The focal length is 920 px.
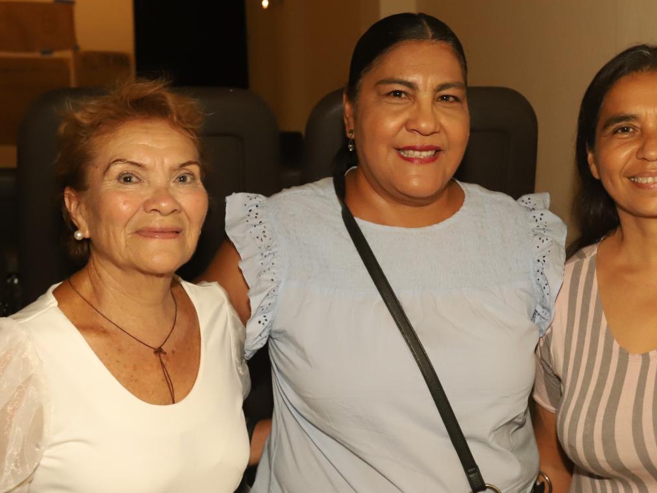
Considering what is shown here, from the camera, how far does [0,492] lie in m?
1.25

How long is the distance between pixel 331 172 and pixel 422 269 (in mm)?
395

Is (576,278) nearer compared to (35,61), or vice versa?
(576,278)

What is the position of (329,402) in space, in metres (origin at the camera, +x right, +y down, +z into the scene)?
(0.00, 0.25, 1.48)

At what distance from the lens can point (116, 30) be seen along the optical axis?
7.53 metres

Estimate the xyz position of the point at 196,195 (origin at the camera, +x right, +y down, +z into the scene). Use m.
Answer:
(-0.21, -0.08, 1.47)

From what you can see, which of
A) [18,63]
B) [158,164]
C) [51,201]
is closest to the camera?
[158,164]

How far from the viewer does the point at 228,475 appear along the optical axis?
1452mm

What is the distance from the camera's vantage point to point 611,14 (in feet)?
7.59

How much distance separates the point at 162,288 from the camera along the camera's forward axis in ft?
4.82

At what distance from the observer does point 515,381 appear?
5.01 ft

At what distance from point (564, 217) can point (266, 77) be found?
234 inches

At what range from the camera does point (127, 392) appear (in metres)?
1.34

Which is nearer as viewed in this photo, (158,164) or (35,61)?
(158,164)

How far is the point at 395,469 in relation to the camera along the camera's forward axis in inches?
57.6

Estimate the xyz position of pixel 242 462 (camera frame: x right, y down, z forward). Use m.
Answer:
(-0.14, 0.34, 1.47)

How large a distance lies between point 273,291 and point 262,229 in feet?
0.39

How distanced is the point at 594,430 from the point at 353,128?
0.68 m

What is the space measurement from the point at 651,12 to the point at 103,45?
606cm

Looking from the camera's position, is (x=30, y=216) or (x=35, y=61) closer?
(x=30, y=216)

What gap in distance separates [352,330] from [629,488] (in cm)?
52

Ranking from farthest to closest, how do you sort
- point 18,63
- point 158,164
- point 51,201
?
point 18,63, point 51,201, point 158,164

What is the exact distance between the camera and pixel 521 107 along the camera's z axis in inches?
78.5
